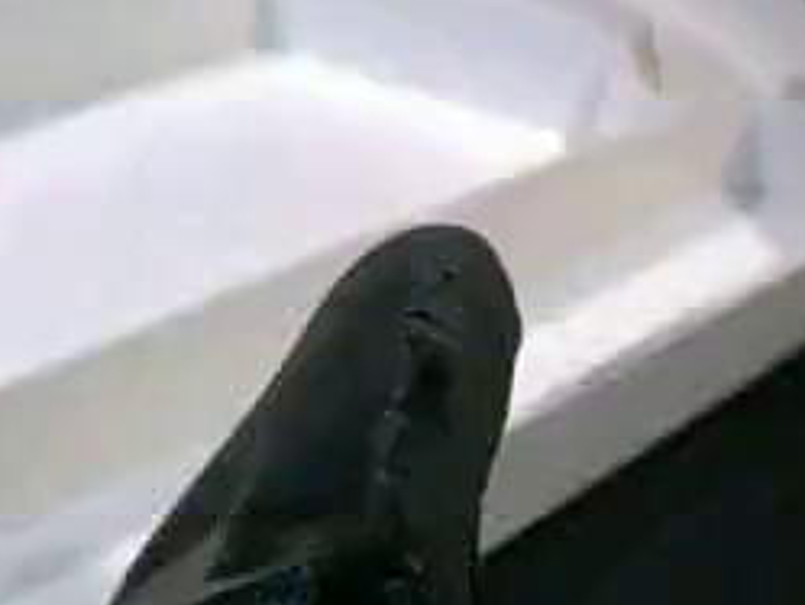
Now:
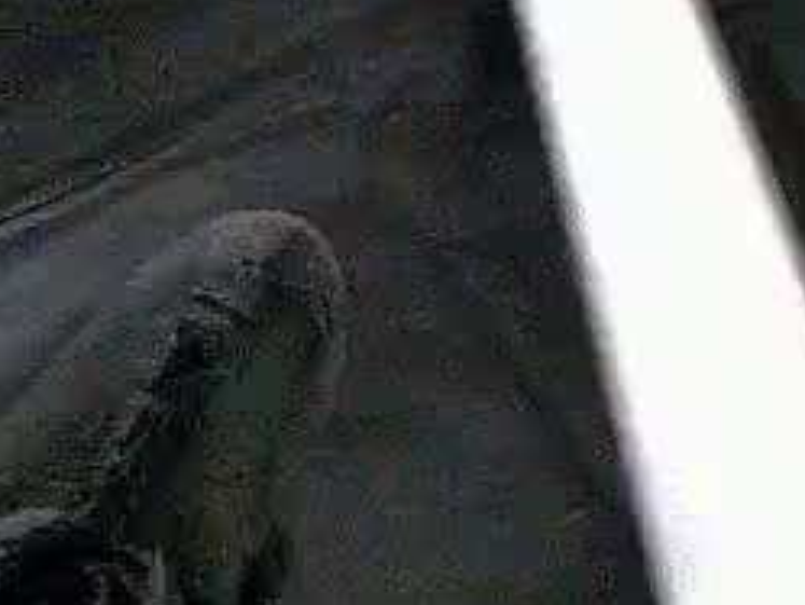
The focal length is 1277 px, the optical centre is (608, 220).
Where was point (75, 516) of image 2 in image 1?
on the gripper
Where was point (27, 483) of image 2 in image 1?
on the gripper
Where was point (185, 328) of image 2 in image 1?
on the gripper
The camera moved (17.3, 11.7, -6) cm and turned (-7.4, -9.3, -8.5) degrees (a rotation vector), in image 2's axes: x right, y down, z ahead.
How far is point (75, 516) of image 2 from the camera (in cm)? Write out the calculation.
Match in image 1: it moves with the camera, so can't triangulate
Depth ≈ 6.6 cm
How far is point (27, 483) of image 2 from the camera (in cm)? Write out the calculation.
Match in image 1: it moves with the camera, so can't triangulate
Depth ≈ 6.9 cm
